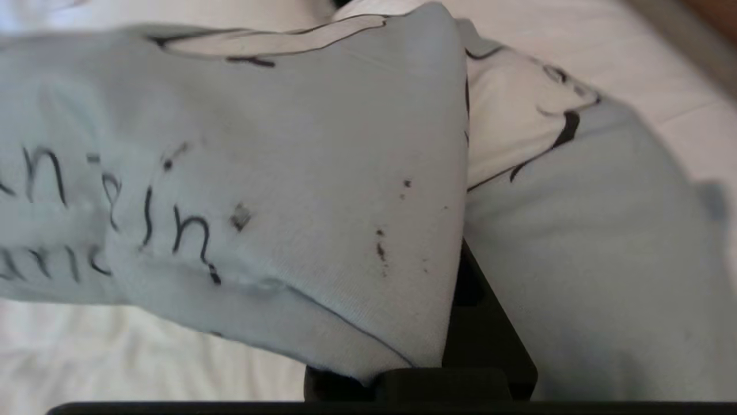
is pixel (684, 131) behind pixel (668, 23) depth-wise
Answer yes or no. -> No.
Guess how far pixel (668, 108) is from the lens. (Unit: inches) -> About 19.7 inches.
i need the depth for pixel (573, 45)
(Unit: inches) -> About 22.2 inches.
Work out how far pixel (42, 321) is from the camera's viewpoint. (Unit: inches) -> About 17.2 inches.
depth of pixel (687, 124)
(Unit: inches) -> About 19.1 inches.
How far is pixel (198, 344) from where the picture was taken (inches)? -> About 16.8 inches.
